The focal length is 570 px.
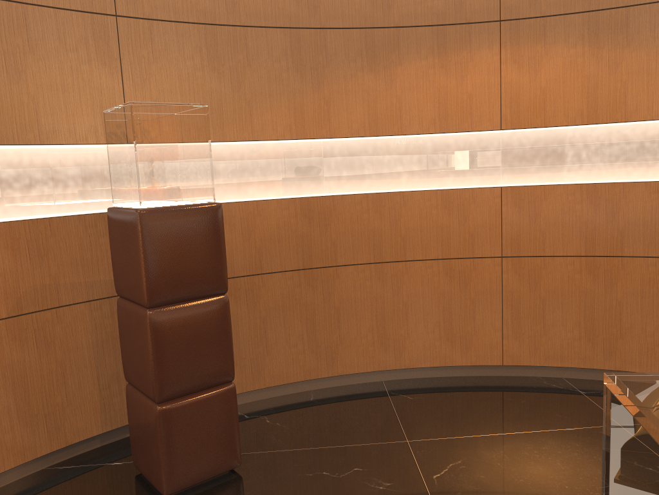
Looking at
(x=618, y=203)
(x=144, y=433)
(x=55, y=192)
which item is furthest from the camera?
(x=618, y=203)

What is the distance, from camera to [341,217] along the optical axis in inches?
163

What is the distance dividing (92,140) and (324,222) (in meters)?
1.61

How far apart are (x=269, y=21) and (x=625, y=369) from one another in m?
3.48

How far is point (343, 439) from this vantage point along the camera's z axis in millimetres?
3491

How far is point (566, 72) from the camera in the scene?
3.93 m

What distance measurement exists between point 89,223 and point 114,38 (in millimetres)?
1103

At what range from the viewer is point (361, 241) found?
13.7 feet

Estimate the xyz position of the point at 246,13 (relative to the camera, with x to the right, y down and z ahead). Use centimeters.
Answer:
(-55, -154, 376)

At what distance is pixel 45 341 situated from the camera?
323 cm

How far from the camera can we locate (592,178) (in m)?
3.98

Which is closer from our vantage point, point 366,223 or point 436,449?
point 436,449

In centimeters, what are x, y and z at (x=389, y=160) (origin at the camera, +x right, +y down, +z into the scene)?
(43, -63, 413)

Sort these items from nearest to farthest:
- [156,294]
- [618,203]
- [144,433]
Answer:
1. [156,294]
2. [144,433]
3. [618,203]

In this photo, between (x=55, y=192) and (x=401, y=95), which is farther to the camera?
(x=401, y=95)

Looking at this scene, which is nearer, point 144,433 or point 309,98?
point 144,433

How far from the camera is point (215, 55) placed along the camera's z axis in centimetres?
371

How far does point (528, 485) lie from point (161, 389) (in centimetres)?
192

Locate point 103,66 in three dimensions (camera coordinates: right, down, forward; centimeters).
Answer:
(-133, -106, 335)

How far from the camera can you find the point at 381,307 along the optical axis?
4.27m

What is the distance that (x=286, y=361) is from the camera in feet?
13.6

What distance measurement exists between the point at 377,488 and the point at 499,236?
207cm

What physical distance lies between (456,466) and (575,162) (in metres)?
2.25
